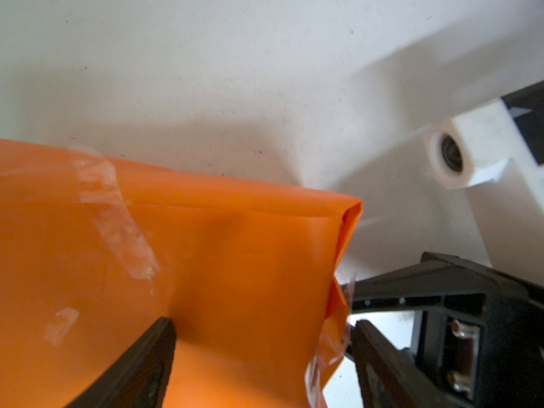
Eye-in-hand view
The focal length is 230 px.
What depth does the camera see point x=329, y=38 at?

15.1 cm

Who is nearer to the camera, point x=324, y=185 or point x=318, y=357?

Point x=318, y=357

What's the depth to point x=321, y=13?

14.9 cm

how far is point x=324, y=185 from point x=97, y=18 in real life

18.7 cm

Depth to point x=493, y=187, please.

10.8 cm

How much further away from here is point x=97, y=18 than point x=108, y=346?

6.2 cm

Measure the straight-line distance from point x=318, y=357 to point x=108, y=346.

8.2 cm

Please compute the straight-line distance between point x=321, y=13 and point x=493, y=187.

13.6 cm

